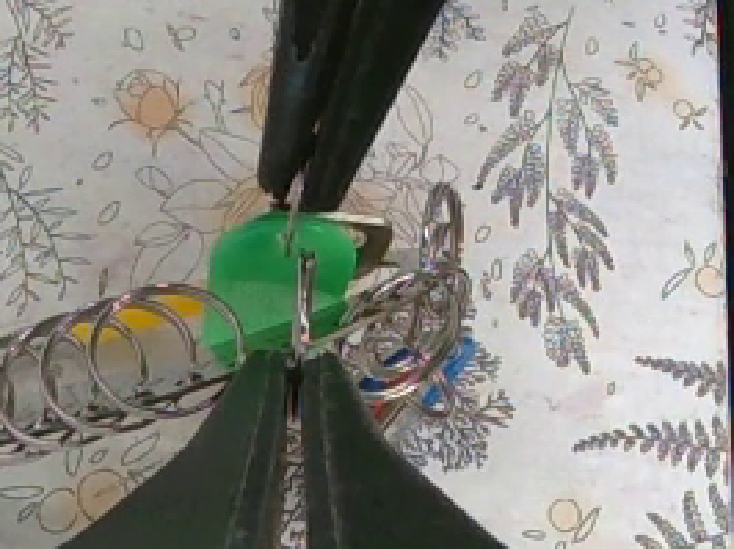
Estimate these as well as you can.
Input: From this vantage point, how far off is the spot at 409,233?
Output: Around 10.5 in.
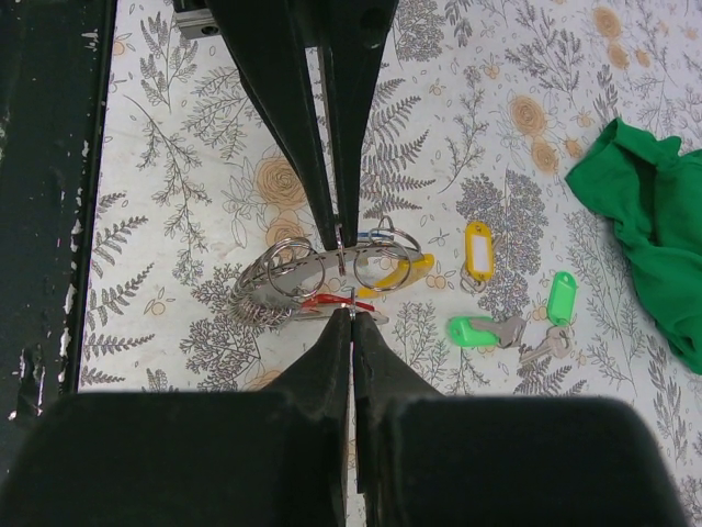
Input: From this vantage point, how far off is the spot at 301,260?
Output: Around 6.5 in.
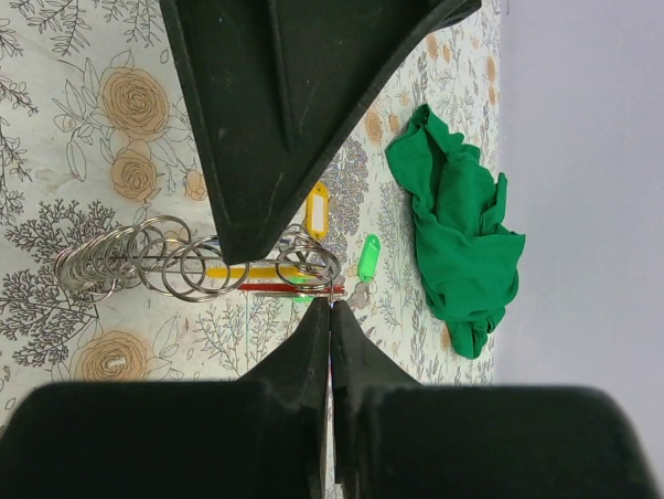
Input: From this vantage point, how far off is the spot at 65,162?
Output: Around 8.4 in.
